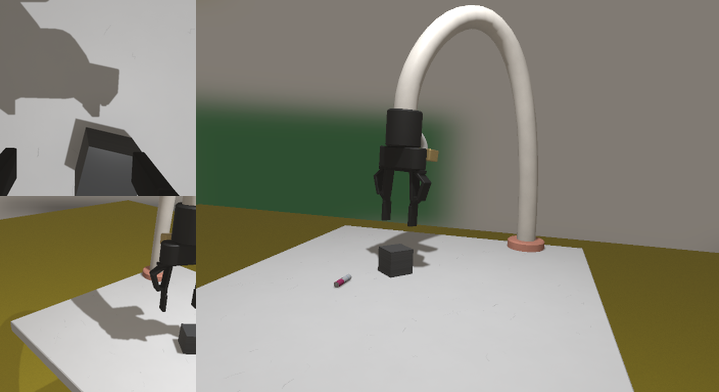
<question>How far away from the viewer does the point at (28, 135) sit?
[1] 4.8 inches
[2] 8.3 inches
[3] 2.8 inches</question>
<answer>2</answer>
<question>How far into the scene is the cube at (106, 170), counting from the camera?
[1] 10.7 inches
[2] 6.8 inches</question>
<answer>2</answer>
<question>What's the 3D distance the point at (2, 29) to the cube at (106, 170)?
[1] 42.6 inches
[2] 11.7 inches
[3] 6.1 inches
[4] 22.3 inches</question>
<answer>3</answer>
<question>What depth does the camera see the point at (35, 142) at?
[1] 8.4 inches
[2] 61.9 inches
[3] 31.8 inches
[4] 16.3 inches</question>
<answer>1</answer>
<question>Tell me the distance from the camera to the point at (2, 29).
[1] 16.1 inches
[2] 7.4 inches</question>
<answer>2</answer>
<question>Depth to the point at (19, 188), please.
[1] 8.6 inches
[2] 4.1 inches</question>
<answer>1</answer>
<question>Give the depth of the point at (177, 48) relative to the camera.
[1] 8.3 inches
[2] 16.3 inches</question>
<answer>1</answer>
<question>Give the depth of the point at (32, 77) relative to the camera.
[1] 3.2 inches
[2] 5.1 inches
[3] 2.1 inches
[4] 7.9 inches</question>
<answer>4</answer>
